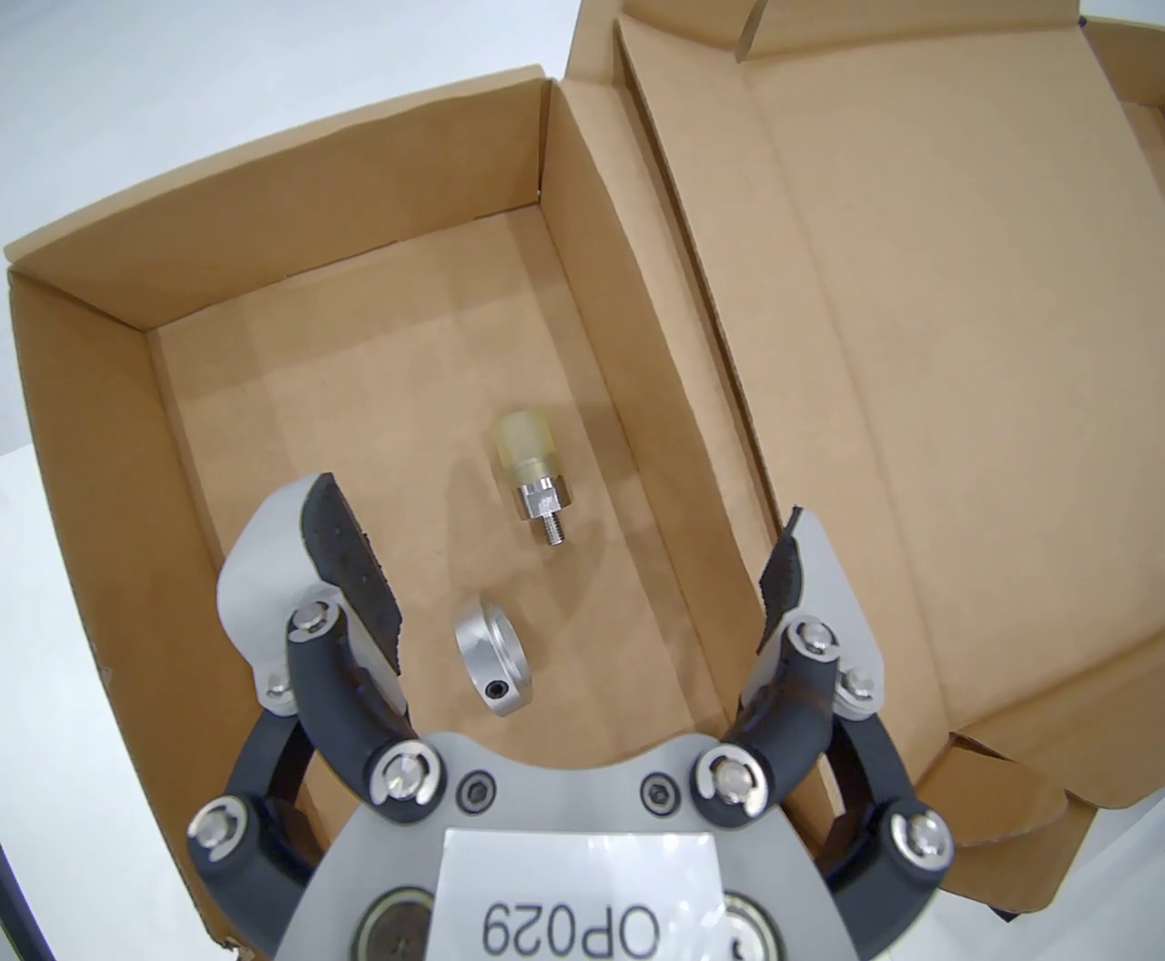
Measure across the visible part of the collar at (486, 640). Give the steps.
Actual size ≈ 4.3 cm
Opposite edges: (470, 603), (516, 709)
Size in pixels = √((516 − 470)² + (709 − 603)²) = 116 px
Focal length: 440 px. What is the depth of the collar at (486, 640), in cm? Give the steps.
Depth = focal length × actual size ÷ size in pixels = 440 × 4.3 ÷ 116 = 16.3 cm
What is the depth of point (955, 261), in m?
0.173
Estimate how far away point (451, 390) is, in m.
0.206
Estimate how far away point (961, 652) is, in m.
0.170
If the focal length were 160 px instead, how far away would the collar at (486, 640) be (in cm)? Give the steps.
Depth = focal length × actual size ÷ size in pixels = 160 × 4.3 ÷ 116 = 5.9 cm
